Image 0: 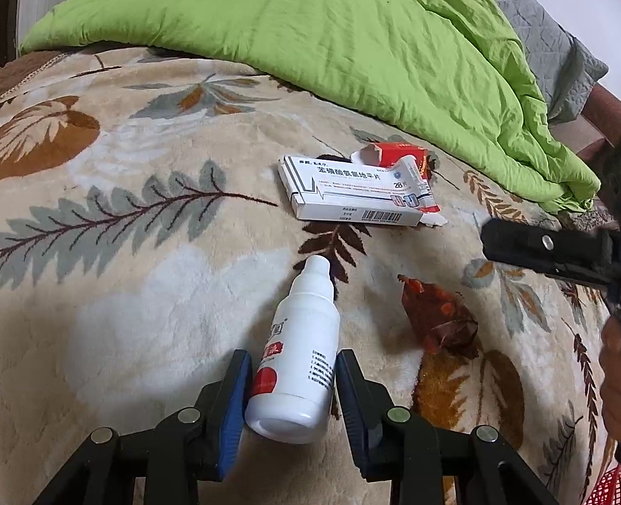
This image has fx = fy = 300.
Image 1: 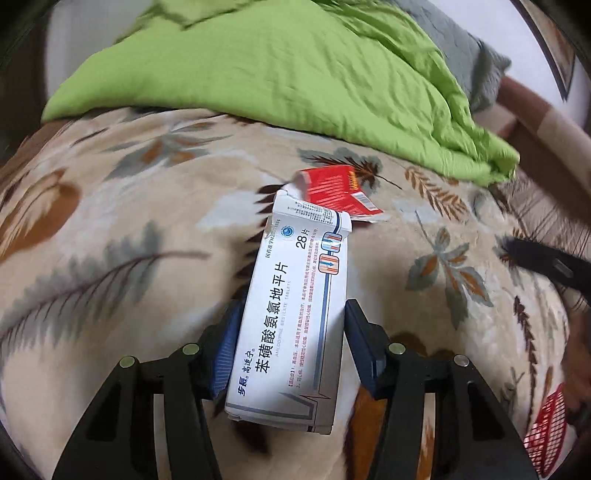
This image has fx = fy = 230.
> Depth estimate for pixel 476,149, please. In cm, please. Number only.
45.5
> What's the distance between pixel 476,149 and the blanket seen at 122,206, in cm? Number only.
78.0
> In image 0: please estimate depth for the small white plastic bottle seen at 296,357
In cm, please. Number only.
10.0
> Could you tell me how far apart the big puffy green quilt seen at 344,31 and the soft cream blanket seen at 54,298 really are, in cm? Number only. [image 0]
47.5
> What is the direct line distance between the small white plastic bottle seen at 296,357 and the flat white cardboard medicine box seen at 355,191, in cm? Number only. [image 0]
14.1
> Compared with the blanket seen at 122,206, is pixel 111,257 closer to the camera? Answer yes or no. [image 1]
Yes
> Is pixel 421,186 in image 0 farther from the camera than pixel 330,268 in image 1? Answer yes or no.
Yes
